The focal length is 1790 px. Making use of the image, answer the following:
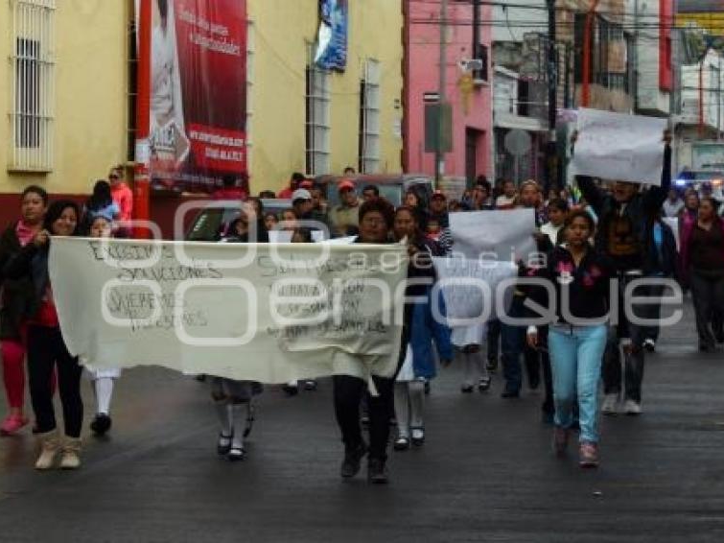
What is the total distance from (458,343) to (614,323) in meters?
2.93

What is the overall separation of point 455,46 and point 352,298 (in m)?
35.5

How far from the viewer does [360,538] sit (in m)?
8.86

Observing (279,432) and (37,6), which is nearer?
(279,432)

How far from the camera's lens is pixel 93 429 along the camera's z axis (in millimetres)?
12831

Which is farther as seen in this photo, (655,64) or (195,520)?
(655,64)

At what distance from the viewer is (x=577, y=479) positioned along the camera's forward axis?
10.8 metres

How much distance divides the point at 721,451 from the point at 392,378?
259 centimetres

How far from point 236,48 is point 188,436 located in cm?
1858

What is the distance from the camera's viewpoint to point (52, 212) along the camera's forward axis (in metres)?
11.4

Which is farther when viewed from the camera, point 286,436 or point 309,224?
point 309,224

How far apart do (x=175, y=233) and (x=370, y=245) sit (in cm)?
1667

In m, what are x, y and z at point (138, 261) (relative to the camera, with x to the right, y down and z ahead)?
(-1.44, -0.06, 11.56)

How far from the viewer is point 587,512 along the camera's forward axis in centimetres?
959

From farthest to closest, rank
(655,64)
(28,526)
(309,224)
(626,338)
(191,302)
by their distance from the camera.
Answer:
(655,64) → (309,224) → (626,338) → (191,302) → (28,526)

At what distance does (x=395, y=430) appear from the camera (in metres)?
13.0

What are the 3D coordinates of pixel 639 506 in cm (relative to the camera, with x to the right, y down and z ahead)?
(152, 128, 979)

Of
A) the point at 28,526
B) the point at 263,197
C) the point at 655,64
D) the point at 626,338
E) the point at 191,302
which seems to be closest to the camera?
the point at 28,526

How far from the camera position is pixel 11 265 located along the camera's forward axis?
11317 mm

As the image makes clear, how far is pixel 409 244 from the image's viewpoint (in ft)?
37.1

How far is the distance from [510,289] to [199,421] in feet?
10.2

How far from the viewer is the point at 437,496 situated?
1012 centimetres

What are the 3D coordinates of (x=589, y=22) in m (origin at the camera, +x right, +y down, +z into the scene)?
(6.61, -7.24, 52.09)
